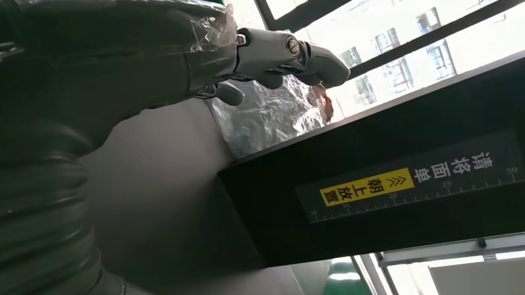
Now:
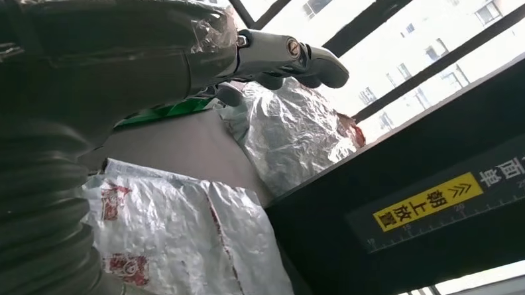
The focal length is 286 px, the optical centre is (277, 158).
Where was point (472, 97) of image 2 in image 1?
[425, 102]
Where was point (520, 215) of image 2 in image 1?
[438, 209]
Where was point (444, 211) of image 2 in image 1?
[380, 197]
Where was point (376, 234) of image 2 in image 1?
[319, 207]
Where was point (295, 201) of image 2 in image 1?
[252, 168]
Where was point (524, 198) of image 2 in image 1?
[444, 196]
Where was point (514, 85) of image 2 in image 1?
[459, 99]
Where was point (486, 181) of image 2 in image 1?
[419, 178]
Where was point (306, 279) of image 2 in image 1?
[253, 236]
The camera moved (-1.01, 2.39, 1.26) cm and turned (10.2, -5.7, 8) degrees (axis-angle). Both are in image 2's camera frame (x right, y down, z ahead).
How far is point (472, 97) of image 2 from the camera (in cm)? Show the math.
Same point in image 1: (425, 102)
Lens distortion: small
With the camera's turn undone = (425, 102) rotated by (-10.2, 5.7, -8) degrees = (452, 129)
Parallax in y = 129 − 97 = 32 px
Pixels from centre = 129 − 158 = -29 px
Depth = (focal length × move down − pixels from centre × move ahead) ÷ parallax = (286 × 2.39 − (-29) × 1.26) ÷ 32 = (683.54 − (-36.54)) ÷ 32 = 720.08 ÷ 32 = 22.5 cm
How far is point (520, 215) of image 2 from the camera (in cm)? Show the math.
Same point in image 1: (438, 209)
Lens distortion: small
With the camera's turn undone = (438, 209) rotated by (-10.2, 5.7, -8) degrees = (496, 241)
Parallax in y = 241 − 215 = 26 px
Pixels from centre = 241 − 158 = 83 px
Depth = (focal length × move down − pixels from centre × move ahead) ÷ parallax = (286 × 2.39 − 83 × 1.26) ÷ 26 = (683.54 − 104.58) ÷ 26 = 578.96 ÷ 26 = 22.3 cm
